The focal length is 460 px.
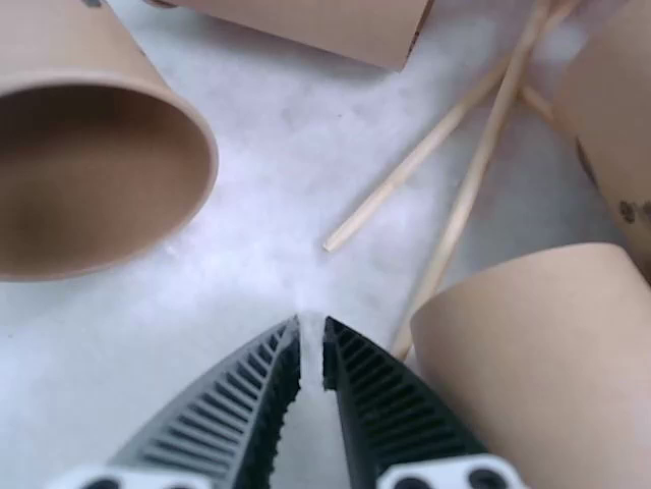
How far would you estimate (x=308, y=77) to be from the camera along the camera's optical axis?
0.546 ft

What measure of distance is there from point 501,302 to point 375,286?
0.185ft

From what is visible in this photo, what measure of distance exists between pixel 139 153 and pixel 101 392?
7.7cm

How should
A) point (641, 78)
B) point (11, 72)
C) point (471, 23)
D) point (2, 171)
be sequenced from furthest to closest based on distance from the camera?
point (471, 23), point (2, 171), point (641, 78), point (11, 72)

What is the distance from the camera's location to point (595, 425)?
3.17 inches

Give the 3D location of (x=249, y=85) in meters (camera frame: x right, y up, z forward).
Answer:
(-0.028, 0.058, 0.168)

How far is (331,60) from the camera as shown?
6.57 inches

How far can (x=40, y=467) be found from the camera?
0.14 m

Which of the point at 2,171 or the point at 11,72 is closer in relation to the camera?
the point at 11,72

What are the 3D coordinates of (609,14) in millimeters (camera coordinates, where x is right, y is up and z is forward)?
(100, 81, 161)

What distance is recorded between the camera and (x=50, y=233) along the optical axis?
0.14 m

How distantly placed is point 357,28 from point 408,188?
0.05 metres

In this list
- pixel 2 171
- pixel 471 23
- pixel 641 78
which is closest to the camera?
pixel 641 78

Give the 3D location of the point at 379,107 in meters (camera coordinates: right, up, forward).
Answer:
(0.019, 0.048, 0.161)

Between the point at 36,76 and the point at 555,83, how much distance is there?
0.496 ft

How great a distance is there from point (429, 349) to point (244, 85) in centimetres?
11.6

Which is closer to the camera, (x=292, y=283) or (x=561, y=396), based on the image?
(x=561, y=396)

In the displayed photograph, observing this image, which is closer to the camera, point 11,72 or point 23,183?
point 11,72

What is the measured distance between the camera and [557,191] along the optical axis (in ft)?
0.49

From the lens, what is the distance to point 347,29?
0.14 meters

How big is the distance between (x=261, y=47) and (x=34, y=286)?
0.12m

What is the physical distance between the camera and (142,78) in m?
0.10

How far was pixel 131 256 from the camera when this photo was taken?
14.5 cm
